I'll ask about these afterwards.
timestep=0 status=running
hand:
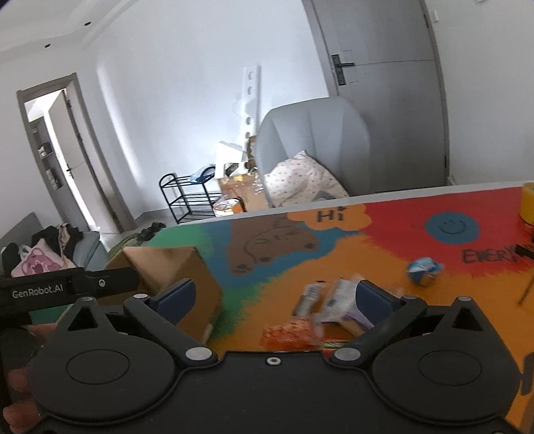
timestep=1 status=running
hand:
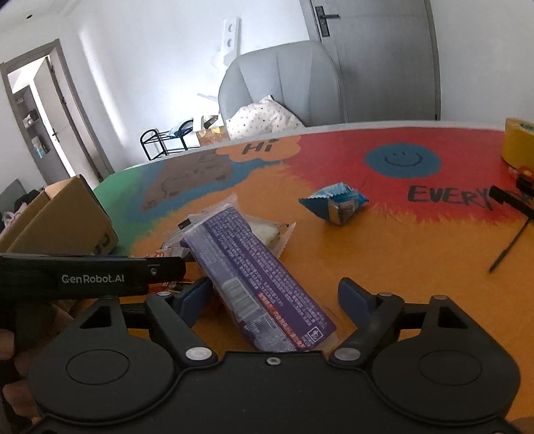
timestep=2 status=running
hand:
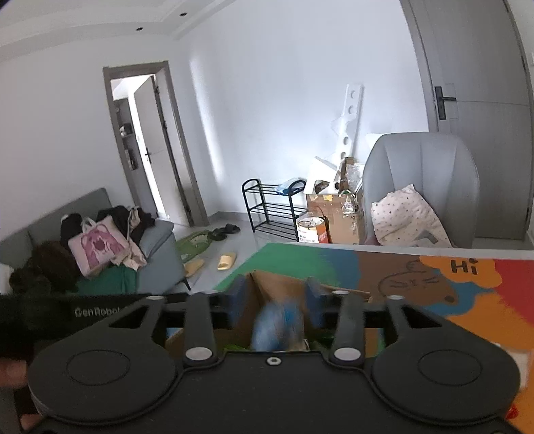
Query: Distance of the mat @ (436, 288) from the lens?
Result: Roughly 32.3 cm from the viewpoint.
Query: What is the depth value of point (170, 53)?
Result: 239.5 cm, roughly.
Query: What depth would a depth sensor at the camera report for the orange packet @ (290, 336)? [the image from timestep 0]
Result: That's 23.7 cm.
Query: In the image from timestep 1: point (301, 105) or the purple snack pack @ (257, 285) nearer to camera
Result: The closer one is the purple snack pack @ (257, 285).
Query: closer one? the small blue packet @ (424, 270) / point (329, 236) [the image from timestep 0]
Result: The small blue packet @ (424, 270) is closer to the camera.
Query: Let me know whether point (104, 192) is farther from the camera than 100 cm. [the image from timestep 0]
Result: yes
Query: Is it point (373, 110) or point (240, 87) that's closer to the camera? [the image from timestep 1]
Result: It's point (240, 87).
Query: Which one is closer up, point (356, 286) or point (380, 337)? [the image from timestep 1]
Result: It's point (380, 337).
